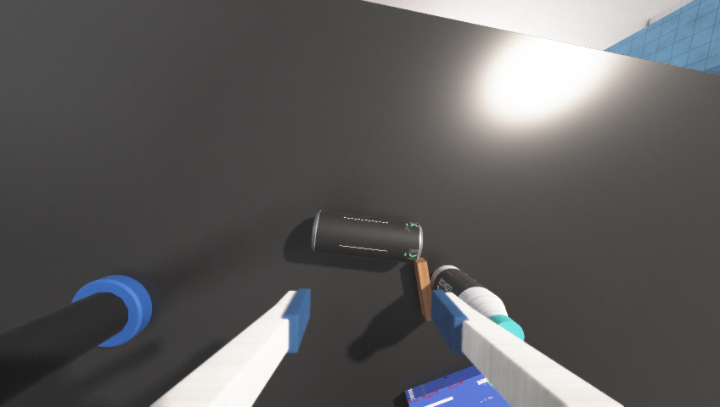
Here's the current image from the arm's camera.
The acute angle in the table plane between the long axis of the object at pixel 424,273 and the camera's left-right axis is 80 degrees.
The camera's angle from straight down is 4 degrees.
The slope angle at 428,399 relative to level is 1 degree.
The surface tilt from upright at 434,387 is 1 degree.
